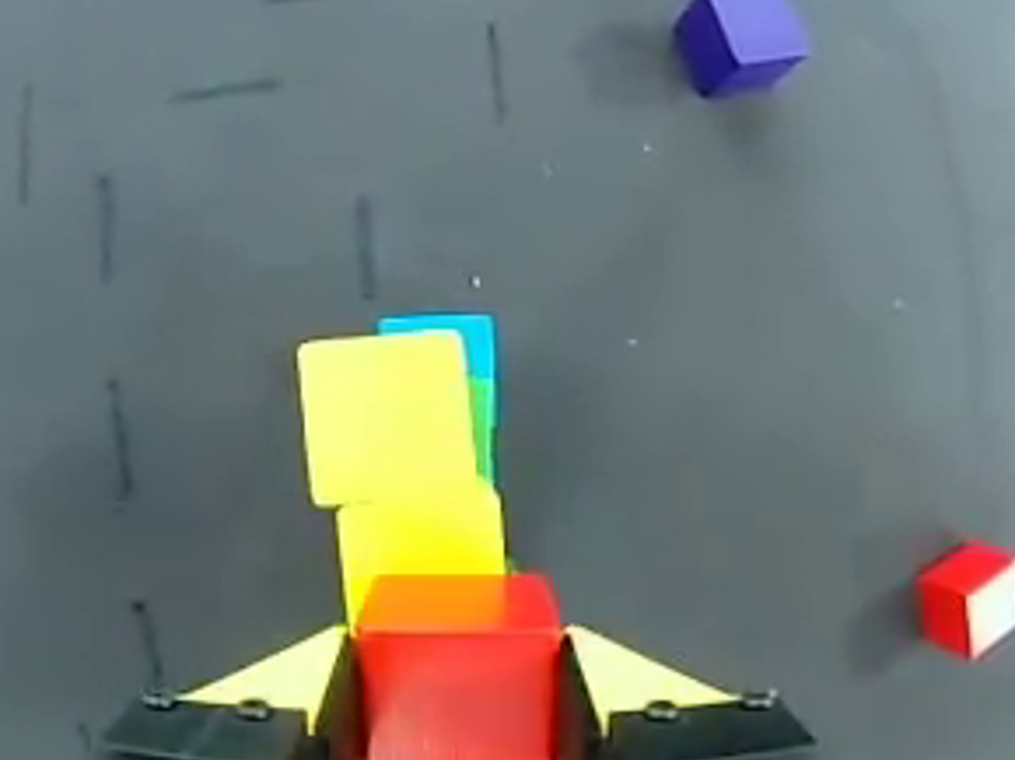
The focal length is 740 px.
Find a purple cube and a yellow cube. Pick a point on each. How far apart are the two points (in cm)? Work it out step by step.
Purple cube: at (743, 36), depth: about 20.2 cm
Yellow cube: at (386, 397), depth: about 13.3 cm
Offset across the image: about 14.9 cm
Depth offset = 20.2 - 13.3 = 6.9 cm
Distance = sqrt(offset across the image^2 + depth offset^2) = sqrt(14.9^2 + 6.9^2) = 16.4 cm
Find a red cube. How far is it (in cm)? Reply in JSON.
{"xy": [967, 597], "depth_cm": 20.2}
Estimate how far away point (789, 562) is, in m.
0.227
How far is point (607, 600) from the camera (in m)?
0.223
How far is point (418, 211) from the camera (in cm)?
22.4
